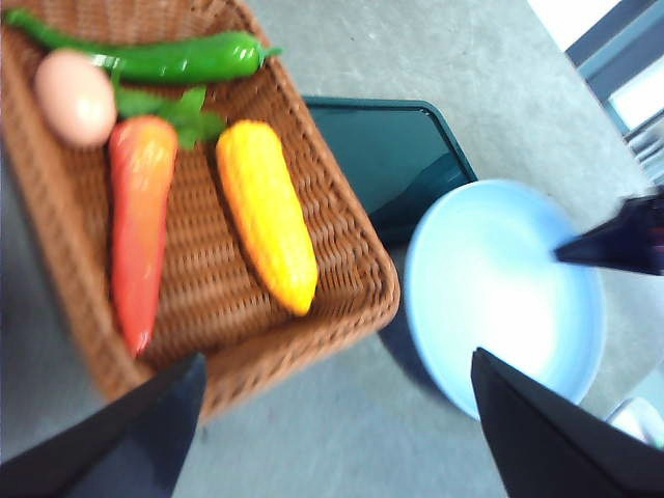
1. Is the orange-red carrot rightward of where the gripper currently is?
No
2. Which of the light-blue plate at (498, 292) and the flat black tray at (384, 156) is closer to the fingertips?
The light-blue plate
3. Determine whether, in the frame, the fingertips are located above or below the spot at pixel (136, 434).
Above
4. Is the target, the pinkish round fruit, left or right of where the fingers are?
Left
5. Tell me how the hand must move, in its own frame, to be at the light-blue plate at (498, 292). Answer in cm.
14.4cm right, 11.7cm down, 28.6cm forward
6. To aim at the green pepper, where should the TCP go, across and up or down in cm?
11.9cm left, 7.9cm up
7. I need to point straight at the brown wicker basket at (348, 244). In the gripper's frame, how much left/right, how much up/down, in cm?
0.5cm right, 4.4cm down
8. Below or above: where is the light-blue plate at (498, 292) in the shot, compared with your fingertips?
Above
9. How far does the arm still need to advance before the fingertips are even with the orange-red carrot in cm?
16.2cm
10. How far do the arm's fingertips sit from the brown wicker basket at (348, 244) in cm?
21.9cm
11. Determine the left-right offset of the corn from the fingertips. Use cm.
4.9cm left
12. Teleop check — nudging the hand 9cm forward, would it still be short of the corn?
Yes
